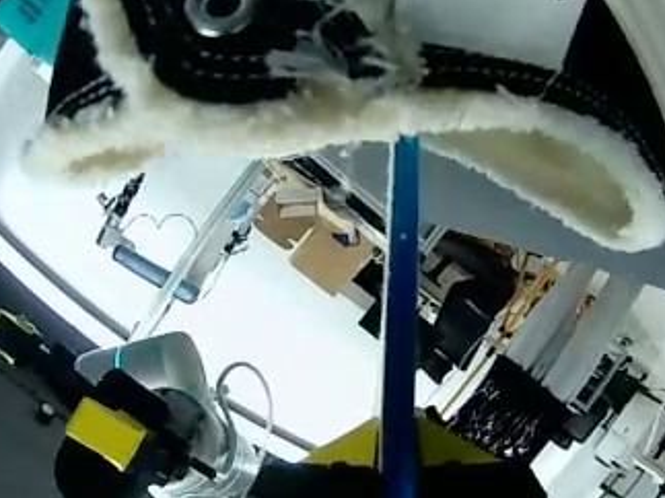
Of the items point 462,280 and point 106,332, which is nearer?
point 462,280

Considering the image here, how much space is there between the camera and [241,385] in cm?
338.3

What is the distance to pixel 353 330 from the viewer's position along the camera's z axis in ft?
11.500

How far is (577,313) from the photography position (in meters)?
1.696

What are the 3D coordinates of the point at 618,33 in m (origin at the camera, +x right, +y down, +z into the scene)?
(0.053, -0.042, 0.062)

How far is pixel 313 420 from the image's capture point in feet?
11.736

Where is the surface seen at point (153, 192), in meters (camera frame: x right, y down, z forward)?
(-1.371, -0.426, 3.083)

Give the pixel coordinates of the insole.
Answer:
[396, 344]

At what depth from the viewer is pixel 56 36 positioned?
30.1 centimetres

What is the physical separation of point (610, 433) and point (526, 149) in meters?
4.394

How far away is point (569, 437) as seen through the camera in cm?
315.8

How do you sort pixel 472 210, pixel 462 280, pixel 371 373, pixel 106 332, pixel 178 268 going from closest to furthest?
pixel 472 210
pixel 178 268
pixel 462 280
pixel 106 332
pixel 371 373

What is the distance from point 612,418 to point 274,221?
354.4 centimetres

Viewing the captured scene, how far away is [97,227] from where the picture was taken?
3.103 m

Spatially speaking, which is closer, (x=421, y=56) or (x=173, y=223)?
(x=421, y=56)

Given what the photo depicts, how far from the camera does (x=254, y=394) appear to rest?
3395 mm

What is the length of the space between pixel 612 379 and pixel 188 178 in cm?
374.9

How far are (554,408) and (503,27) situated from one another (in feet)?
6.263
